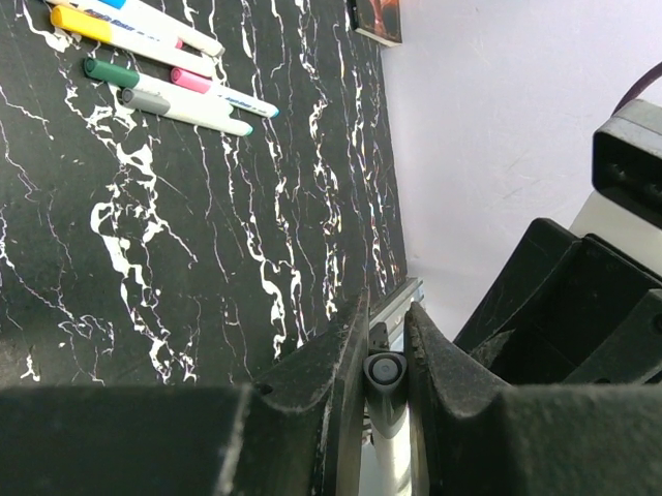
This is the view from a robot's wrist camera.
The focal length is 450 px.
1. Estimate the straight-line distance from the gripper tips to the pen cap at x=98, y=69. Reply in plain English.
Straight-line range from the fingertips to the pen cap at x=98, y=69: 10.2 inches.
2. How far do I shift left or right to line up with the grey cap at x=151, y=103? Answer in a sentence.
The lateral offset of the grey cap at x=151, y=103 from the gripper fingertips is 6.6 inches to the left.
3. In gripper-forward terms, how far away is the grey cap at x=151, y=103 from the tips? Answer in a sentence.
Measured along the approach axis, the fingertips are short of the grey cap at x=151, y=103 by 7.8 inches.
